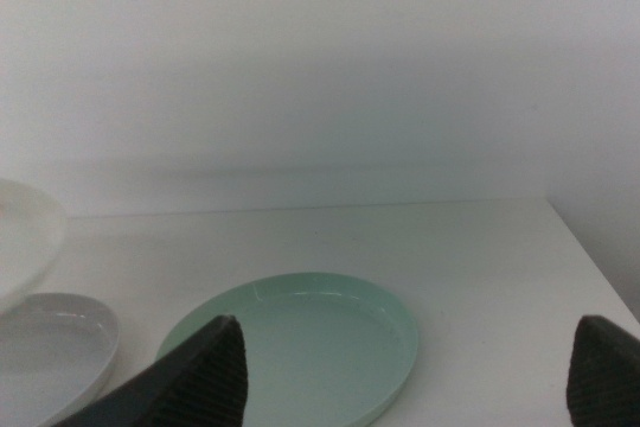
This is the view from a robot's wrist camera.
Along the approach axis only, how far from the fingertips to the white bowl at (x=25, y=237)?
30.9 cm
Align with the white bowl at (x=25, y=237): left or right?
left
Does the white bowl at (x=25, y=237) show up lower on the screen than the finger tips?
no
